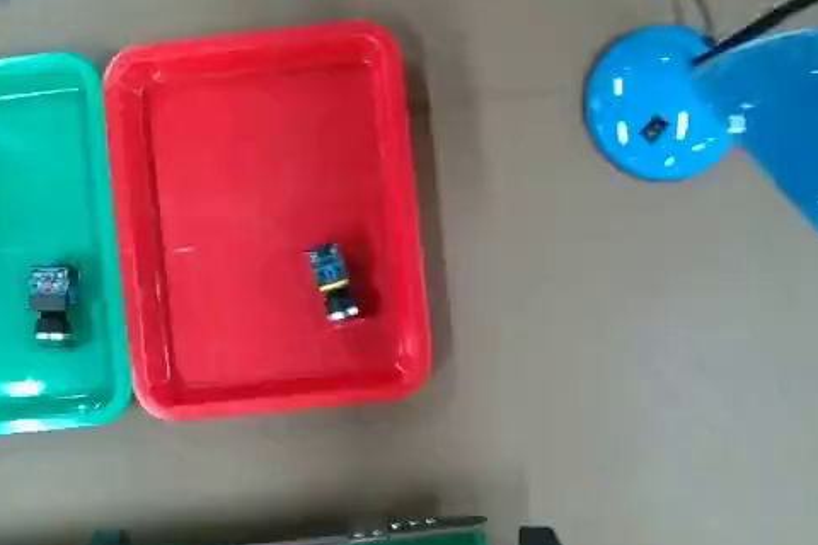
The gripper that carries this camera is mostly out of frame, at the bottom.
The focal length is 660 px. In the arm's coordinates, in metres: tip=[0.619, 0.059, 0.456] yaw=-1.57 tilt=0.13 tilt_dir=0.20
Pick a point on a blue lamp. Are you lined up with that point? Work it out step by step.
Blue lamp: pixel (813, 101)
Spot straight below the gripper: (372, 366)
Offset right in the picture ≈ 0.206 m
Offset up in the picture ≈ 0.144 m
Picture right, in the arm's axes = (cos(yaw), sin(yaw)) = (cos(-1.57), sin(-1.57)) = (0.001, -1.000)
Picture up, in the arm's axes = (-sin(yaw), cos(yaw)) = (1.000, 0.001)
Move = offset right · picture right + offset up · picture up = 0.206 · (0.001, -1.000) + 0.144 · (1.000, 0.001) = (0.144, -0.206) m
Target = tip + move = (0.619, 0.059) + (0.144, -0.206) = (0.763, -0.147) m
Distance to move = √(0.144² + (-0.206)²) = 0.251 m
Lined up (within 0.02 m)? 0.251 ≥ 0.02, so no
